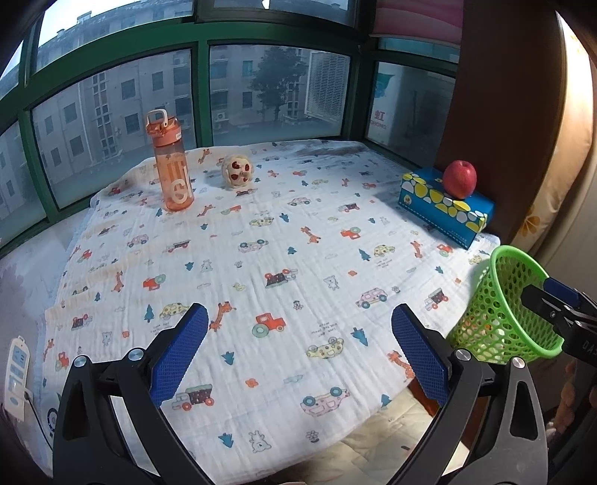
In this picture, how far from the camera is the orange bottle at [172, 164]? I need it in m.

0.416 metres

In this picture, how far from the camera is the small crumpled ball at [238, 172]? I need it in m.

0.529 metres

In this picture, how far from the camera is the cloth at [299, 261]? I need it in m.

0.387 metres

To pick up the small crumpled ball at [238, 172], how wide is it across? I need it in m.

0.080 metres

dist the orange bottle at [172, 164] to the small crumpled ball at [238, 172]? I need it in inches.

6.5 inches

